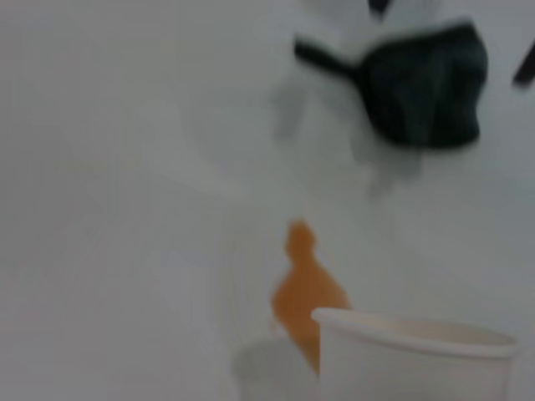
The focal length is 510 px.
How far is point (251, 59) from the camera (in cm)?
36.8
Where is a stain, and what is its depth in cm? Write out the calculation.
Pixel: (309, 288)
Opposite edges: (275, 313), (335, 281)
Apparent span = sqrt((335 - 275)^2 + (313 - 281)^2) = 68 px
Actual span: about 3.9 cm
Depth = focal length * actual span / apparent span = 510 * 3.9 / 68 = 29.2 cm
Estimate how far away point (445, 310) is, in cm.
28.3
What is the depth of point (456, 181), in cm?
32.7
